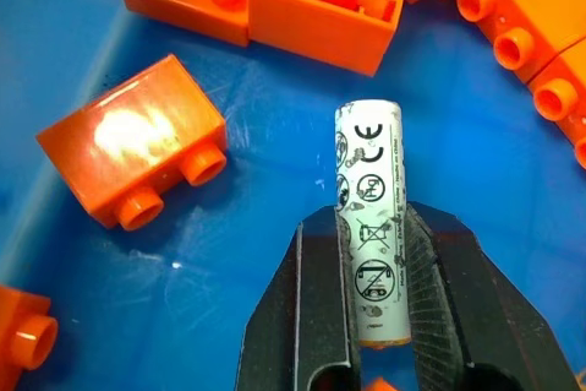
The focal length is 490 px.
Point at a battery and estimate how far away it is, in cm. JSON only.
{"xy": [370, 218], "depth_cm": 9.6}
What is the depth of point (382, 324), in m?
0.090
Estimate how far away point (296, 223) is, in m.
0.105
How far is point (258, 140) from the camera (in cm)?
11.1
